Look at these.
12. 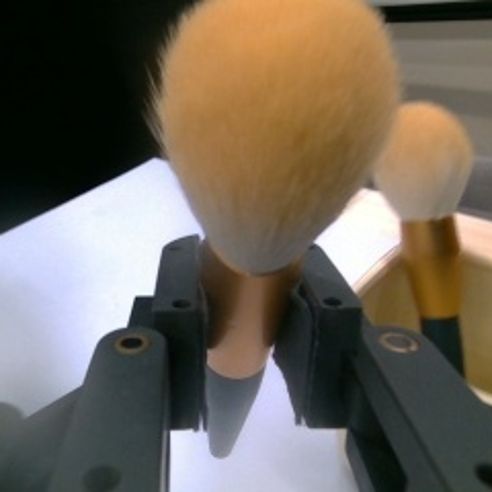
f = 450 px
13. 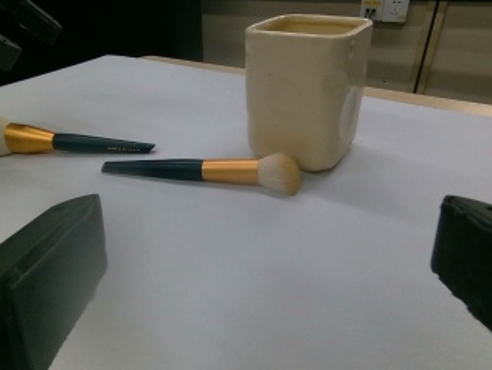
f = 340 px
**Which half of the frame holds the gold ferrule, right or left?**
left

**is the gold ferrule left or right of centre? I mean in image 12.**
right

